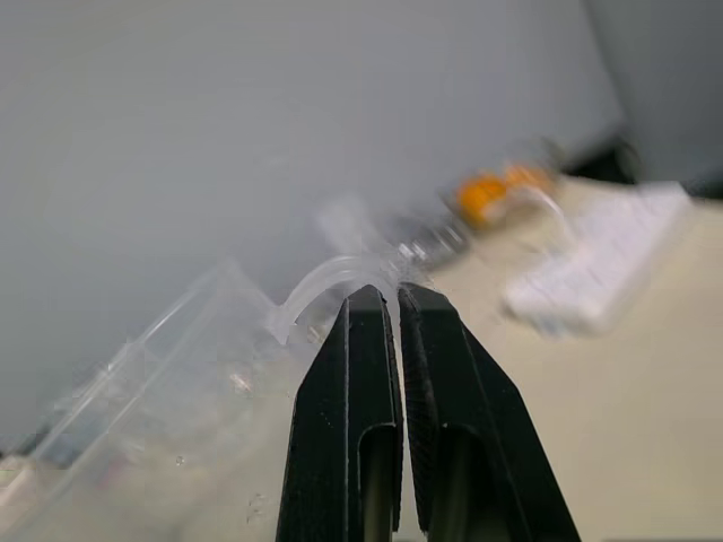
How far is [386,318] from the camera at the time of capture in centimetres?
7.8

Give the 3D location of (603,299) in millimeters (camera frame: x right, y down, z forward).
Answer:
(189, 24, 336)

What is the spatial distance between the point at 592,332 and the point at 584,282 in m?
0.042

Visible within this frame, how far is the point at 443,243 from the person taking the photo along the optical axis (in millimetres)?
554

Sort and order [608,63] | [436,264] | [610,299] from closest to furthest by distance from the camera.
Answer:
[610,299], [436,264], [608,63]

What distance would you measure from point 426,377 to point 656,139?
0.972 meters

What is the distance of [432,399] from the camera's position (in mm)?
64

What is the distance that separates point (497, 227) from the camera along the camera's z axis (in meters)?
0.549

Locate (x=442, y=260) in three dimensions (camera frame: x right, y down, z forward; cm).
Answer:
(10.3, -1.0, 53.1)

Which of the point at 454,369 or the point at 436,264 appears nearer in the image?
the point at 454,369

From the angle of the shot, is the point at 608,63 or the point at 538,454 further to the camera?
the point at 608,63

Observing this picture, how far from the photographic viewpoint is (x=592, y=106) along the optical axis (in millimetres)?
818

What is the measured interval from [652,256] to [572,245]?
0.064 m

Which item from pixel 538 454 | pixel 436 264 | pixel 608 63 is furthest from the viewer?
pixel 608 63

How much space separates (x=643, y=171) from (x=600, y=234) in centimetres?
58.3

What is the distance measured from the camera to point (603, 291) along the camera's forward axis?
1.109 ft

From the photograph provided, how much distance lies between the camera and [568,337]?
0.348 metres

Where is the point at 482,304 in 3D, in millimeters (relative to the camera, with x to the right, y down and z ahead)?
(127, 36, 446)

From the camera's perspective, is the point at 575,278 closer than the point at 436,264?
Yes

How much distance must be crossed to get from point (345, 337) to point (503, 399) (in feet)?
0.085

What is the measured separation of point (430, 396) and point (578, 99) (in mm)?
912

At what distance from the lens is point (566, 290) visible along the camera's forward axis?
0.359m

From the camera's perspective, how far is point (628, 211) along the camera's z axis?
406mm
